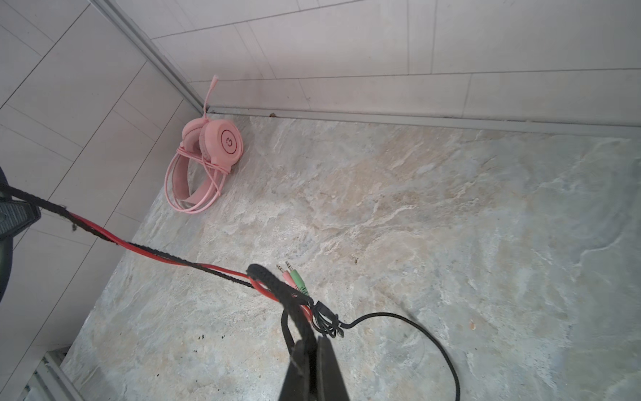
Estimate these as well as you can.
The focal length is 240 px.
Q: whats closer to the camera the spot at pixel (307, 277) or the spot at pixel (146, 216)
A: The spot at pixel (307, 277).
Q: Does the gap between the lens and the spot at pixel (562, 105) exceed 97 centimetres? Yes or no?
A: No.
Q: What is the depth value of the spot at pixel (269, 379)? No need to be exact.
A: Roughly 37 centimetres.
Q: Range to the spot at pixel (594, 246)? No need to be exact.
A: Roughly 32 centimetres.
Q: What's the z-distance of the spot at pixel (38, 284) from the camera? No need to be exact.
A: Roughly 53 centimetres.
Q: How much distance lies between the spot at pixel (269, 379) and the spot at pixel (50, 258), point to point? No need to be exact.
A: Roughly 59 centimetres.
